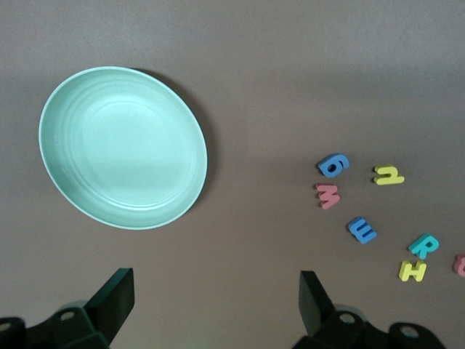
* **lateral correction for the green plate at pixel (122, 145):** 129 mm left.
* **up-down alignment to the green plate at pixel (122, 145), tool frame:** 85 mm up.
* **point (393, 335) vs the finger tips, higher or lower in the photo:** Lower.
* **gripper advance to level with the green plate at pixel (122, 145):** 192 mm.
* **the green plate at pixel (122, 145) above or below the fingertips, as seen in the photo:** Above.
